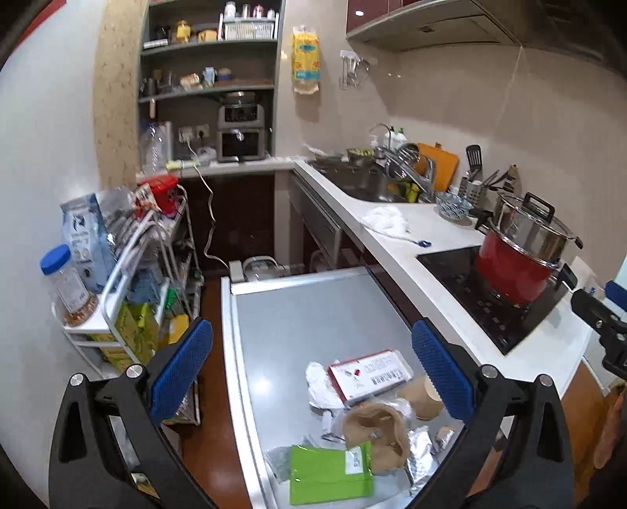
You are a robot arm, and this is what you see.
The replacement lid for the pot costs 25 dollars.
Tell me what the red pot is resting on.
The red pot is on the black cooktop.
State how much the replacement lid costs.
The replacement lid costs 25 dollars.
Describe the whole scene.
A kitchen is seen from above a grey table holding packaging and crumpled items, with two blue-padded gripper jaws in the foreground. A white counter with a sink and a black cooktop runs along the right side. A white rack full of packages stands on the left, and dark shelves with small appliances and jars are at the back.
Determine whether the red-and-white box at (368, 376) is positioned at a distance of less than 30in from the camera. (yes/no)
Yes
